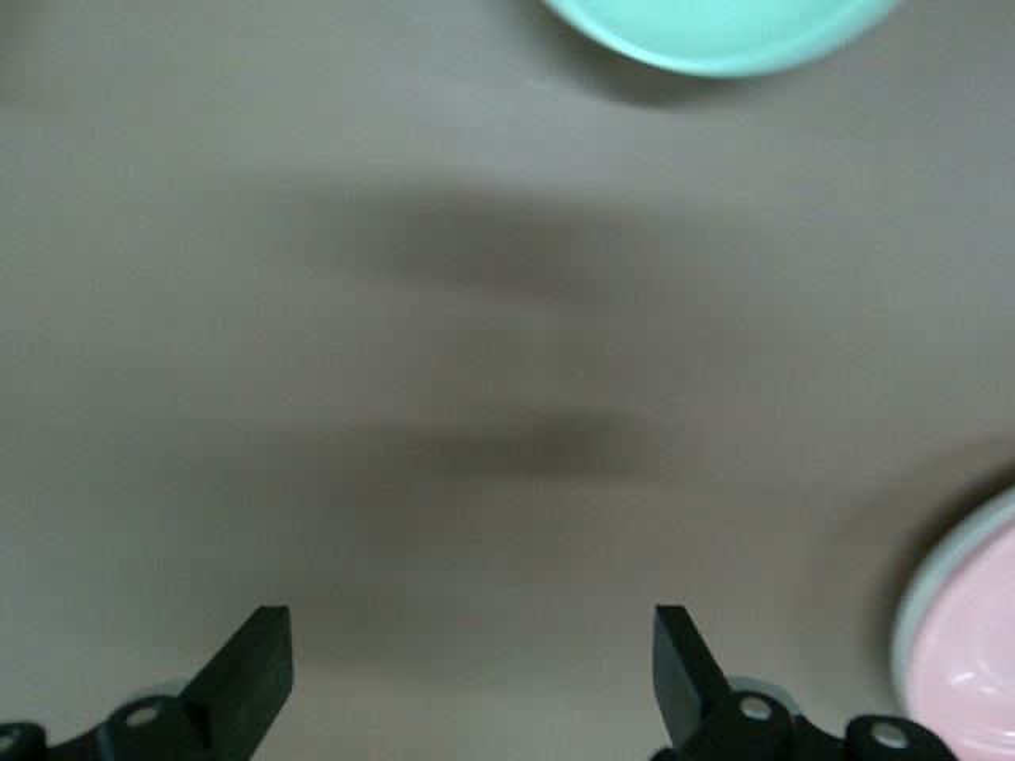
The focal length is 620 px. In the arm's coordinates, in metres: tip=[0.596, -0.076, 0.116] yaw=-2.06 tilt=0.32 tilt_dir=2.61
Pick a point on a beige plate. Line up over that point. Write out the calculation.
Beige plate: pixel (919, 609)
Where the gripper would land: (492, 418)
Error right in the image: about 0.201 m
Error up in the image: about -0.092 m
Image right, in the arm's axes = (cos(yaw), sin(yaw)) = (cos(-2.06), sin(-2.06)) = (-0.470, -0.883)
Image up, in the arm's axes = (-sin(yaw), cos(yaw)) = (0.883, -0.470)
Move = error right * image right + error up * image up = 0.201 * (-0.470, -0.883) + (-0.092) * (0.883, -0.470) = (-0.176, -0.134) m
New position = tip + move = (0.596, -0.076) + (-0.176, -0.134) = (0.420, -0.210) m
Length of the move = sqrt((-0.176)^2 + (-0.134)^2) = 0.221 m
Already lined up (within 0.02 m)? 0.221 >= 0.02, so no
